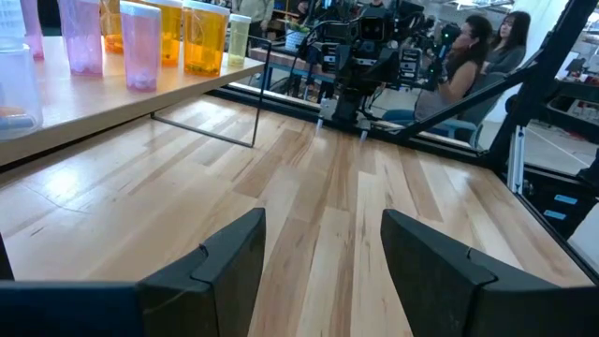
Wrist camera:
the pink bottle at 140,15 along-axis distance ahead of gripper (m)	0.145
side offset from the jaws to the pink bottle at 140,15 (m)	0.127 left
up-down alignment to the pink bottle at 140,15, tool frame (m)	0.087 up
